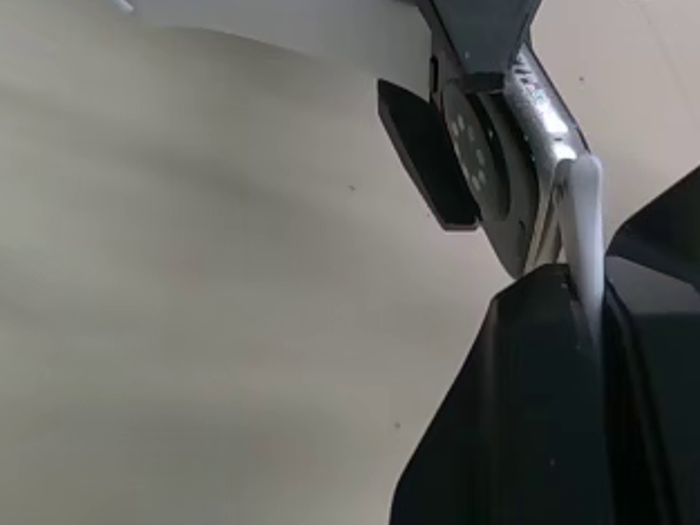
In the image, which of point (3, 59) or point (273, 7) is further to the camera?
point (3, 59)

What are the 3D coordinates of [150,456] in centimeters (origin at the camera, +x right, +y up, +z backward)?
(-4.0, -3.9, -19.1)

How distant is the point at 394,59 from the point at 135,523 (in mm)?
109

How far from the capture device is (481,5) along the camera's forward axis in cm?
10.7

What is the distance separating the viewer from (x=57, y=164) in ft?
0.71

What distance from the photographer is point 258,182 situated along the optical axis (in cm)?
24.6

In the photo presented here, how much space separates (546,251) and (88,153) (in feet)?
0.49

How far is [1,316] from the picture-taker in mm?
191

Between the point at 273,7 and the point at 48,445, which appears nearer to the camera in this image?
the point at 273,7

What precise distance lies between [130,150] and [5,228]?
40 millimetres

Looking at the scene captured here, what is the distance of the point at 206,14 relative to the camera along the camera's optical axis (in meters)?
0.13

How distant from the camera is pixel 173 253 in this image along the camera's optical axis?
0.721 feet

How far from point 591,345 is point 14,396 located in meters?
0.14

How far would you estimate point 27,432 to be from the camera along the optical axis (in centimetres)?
18.1

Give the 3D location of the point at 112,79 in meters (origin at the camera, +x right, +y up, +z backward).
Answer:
(-0.062, 0.049, -0.240)

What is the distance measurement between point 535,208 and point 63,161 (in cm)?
14.7

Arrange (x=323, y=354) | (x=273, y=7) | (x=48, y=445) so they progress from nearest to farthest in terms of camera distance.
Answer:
(x=273, y=7) < (x=48, y=445) < (x=323, y=354)

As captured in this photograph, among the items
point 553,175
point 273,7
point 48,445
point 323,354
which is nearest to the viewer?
point 553,175

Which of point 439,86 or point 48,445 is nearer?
point 439,86

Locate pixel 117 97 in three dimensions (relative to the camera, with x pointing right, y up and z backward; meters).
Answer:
(-0.060, 0.043, -0.238)

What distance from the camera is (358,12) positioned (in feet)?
0.41

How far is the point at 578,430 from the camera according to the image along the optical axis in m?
0.06

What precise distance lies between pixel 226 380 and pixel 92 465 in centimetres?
3.6
